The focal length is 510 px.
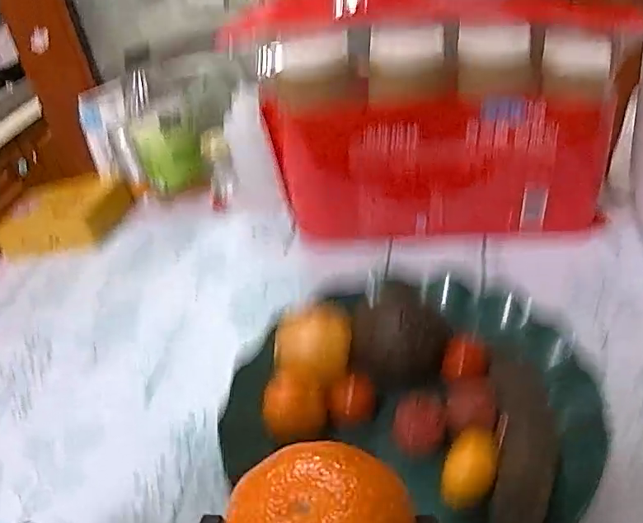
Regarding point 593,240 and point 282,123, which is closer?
point 282,123

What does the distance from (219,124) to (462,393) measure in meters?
0.43

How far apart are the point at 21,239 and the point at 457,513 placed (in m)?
0.61

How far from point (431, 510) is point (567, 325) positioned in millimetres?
189

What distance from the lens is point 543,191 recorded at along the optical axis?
1.320 feet

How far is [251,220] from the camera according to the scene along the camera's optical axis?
541 millimetres

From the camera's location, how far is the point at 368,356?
0.994 ft

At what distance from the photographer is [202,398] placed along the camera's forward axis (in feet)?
1.16

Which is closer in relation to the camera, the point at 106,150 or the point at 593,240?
the point at 593,240

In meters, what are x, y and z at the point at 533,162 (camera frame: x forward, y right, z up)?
(0.382, 0.169, 0.088)

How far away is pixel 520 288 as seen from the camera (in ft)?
1.29

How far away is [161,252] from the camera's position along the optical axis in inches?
20.78

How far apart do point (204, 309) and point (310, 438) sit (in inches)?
7.26

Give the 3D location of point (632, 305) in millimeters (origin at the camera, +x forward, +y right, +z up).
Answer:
(360, 256, -21)

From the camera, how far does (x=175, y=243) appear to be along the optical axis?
0.54 m

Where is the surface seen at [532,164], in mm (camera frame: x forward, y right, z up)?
(384, 169, 87)

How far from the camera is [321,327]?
1.029 feet

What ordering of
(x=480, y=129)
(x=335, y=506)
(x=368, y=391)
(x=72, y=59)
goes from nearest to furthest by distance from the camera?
(x=335, y=506) → (x=368, y=391) → (x=480, y=129) → (x=72, y=59)

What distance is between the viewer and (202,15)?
58.0cm

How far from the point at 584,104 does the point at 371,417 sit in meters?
0.29

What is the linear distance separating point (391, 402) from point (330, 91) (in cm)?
22.9

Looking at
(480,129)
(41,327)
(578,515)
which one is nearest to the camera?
(578,515)

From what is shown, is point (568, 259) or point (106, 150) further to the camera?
point (106, 150)
